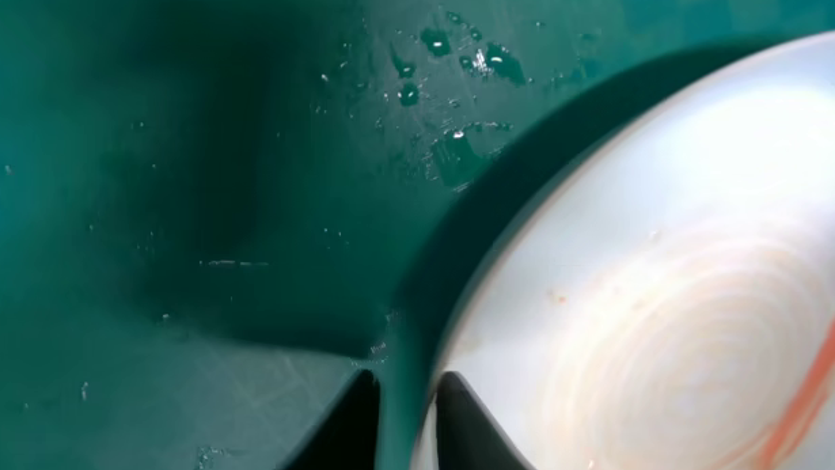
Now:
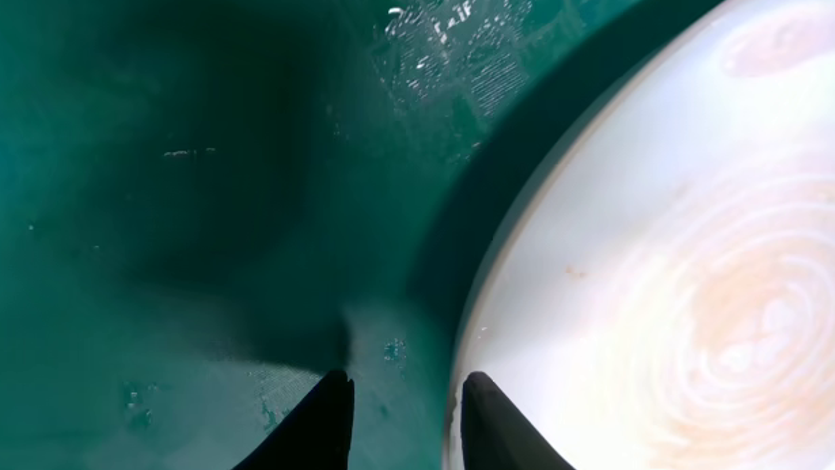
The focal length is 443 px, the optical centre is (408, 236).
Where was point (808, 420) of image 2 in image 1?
out of view
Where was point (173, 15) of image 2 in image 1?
[299, 156]
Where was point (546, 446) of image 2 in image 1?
on the gripper
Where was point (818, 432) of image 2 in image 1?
out of view
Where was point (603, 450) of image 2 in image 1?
out of view
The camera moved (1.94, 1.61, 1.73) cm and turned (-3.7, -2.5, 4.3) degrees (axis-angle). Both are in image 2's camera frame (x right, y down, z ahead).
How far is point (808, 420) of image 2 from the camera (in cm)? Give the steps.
In image 1: out of view, so can't triangulate
Depth by eye ≈ 14.4 cm
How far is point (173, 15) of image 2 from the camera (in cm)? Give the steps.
In image 1: (299, 156)
Lens distortion: small
With the camera's turn undone = (299, 156) rotated by (3.7, 2.5, -4.3) degrees = (311, 135)
Parallax in x = 311 - 173 = 138 px
Pixels from centre = 311 - 408 = -97 px
Depth = (focal length × move right - pixels from centre × move ahead) / parallax = (443 × 1.94 - (-97) × 1.73) / 138 = (859.42 - (-167.81)) / 138 = 1027.23 / 138 = 7.4 cm
